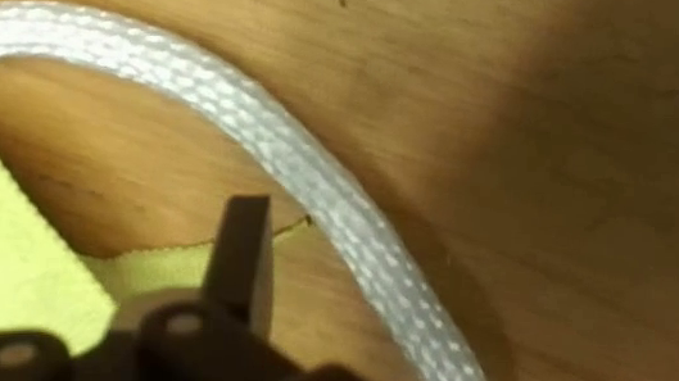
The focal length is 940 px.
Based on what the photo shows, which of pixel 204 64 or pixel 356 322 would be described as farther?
pixel 356 322

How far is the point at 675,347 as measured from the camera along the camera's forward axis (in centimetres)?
22.3

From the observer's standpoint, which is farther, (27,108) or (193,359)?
(27,108)

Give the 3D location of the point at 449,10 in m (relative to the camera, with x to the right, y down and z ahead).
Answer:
(0.025, -0.040, 0.208)

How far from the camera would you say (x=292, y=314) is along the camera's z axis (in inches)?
9.14

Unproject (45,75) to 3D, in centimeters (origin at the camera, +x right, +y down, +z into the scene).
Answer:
(-7.0, -2.8, 22.3)

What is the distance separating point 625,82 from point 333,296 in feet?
0.278

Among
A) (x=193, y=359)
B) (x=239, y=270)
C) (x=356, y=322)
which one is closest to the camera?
(x=193, y=359)

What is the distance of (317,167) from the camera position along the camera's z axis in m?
0.210

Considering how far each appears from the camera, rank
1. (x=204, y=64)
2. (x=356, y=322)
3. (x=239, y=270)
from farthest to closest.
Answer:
1. (x=356, y=322)
2. (x=204, y=64)
3. (x=239, y=270)

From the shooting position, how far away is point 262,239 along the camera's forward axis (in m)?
0.141

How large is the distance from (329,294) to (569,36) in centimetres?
8.3

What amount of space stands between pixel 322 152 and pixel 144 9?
0.053 meters

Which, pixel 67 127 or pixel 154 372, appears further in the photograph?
pixel 67 127

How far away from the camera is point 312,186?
210 mm

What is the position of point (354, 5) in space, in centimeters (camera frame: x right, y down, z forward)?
(0.3, -4.2, 21.0)

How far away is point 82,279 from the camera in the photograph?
0.206m

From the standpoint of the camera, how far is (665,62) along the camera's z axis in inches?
8.09

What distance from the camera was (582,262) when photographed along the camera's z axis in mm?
220

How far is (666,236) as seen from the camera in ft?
0.709

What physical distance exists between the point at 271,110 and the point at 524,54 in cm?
5.8

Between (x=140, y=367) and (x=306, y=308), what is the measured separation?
11.9 cm

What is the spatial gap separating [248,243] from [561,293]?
0.353 feet
